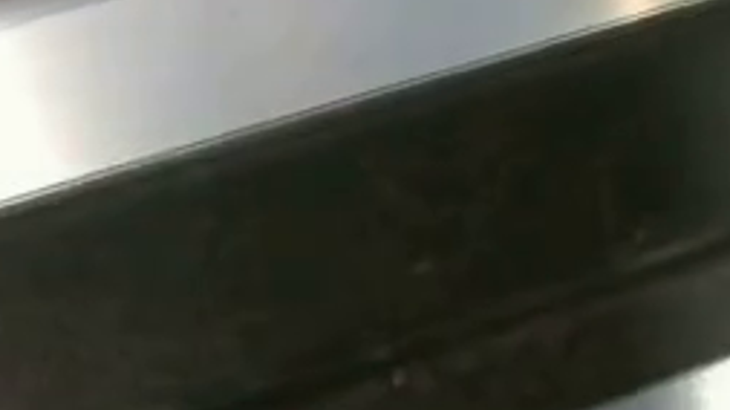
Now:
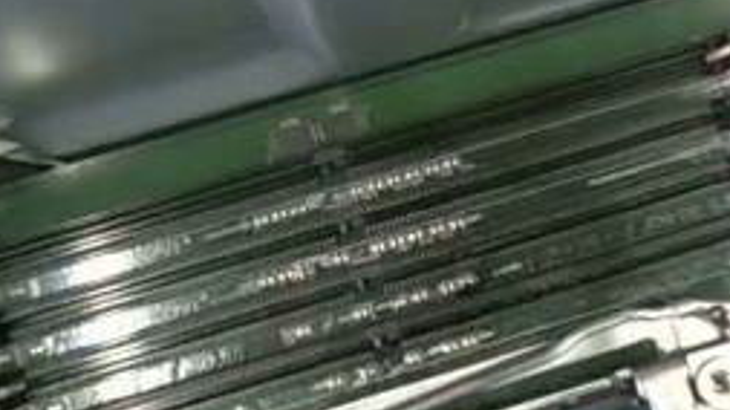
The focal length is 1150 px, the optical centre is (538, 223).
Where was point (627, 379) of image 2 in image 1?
out of view
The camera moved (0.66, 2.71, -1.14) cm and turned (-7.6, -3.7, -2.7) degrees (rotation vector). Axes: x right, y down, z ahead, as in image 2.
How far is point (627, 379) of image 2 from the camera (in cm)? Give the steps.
Match in image 1: out of view, so can't triangulate
Depth ≈ 19.8 cm
